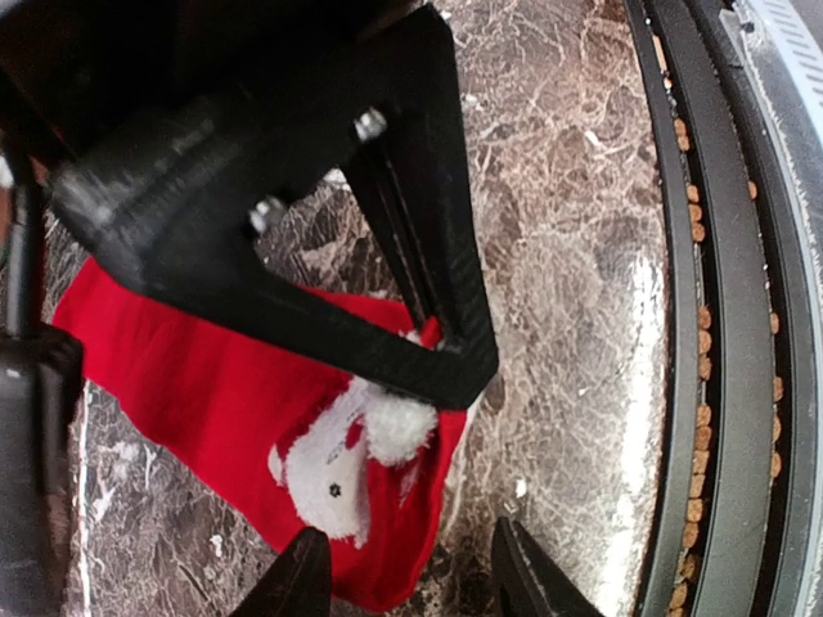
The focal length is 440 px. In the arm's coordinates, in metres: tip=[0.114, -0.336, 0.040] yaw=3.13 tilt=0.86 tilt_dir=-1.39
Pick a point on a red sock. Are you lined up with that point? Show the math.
Red sock: at (296, 440)
Going straight down, the gripper lands at: (418, 536)
Error right in the image ~ -0.040 m
Error up in the image ~ 0.028 m
Image right, in the arm's axes = (cos(yaw), sin(yaw)) = (cos(3.13), sin(3.13)) = (-1.000, 0.012)
Image up, in the arm's axes = (-sin(yaw), cos(yaw)) = (-0.012, -1.000)
Move = error right * image right + error up * image up = -0.040 * (-1.000, 0.012) + 0.028 * (-0.012, -1.000) = (0.040, -0.028) m
New position = tip + move = (0.114, -0.336) + (0.040, -0.028) = (0.154, -0.364) m
Distance to move = sqrt(0.040**2 + (-0.028)**2) = 0.049 m
Lined up (within 0.02 m)? 0.049 >= 0.02, so no
